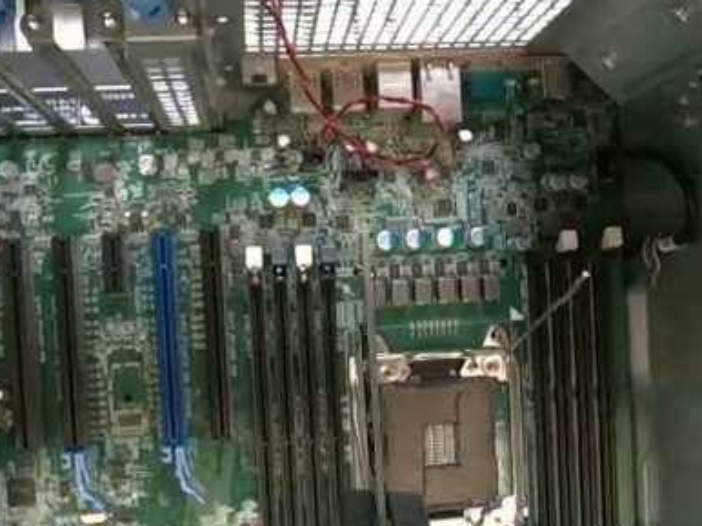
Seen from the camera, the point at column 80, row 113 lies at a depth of 279 mm.
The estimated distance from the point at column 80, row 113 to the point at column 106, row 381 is 113 mm.
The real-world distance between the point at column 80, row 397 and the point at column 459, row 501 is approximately 173 mm.
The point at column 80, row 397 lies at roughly 298 mm from the camera.
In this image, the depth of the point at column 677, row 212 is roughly 299 mm.
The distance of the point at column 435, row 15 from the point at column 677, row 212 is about 131 mm.
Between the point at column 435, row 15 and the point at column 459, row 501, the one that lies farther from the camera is the point at column 459, row 501.
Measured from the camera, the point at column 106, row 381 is 305 mm away.
